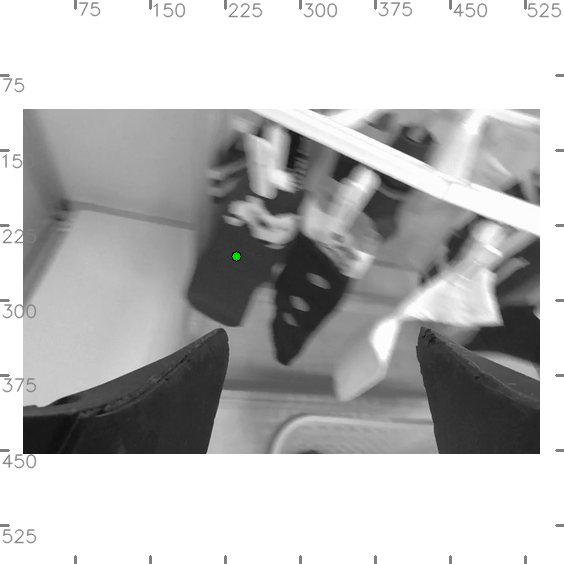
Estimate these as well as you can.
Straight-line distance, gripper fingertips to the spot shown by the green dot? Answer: My estimate: 0.200 metres.
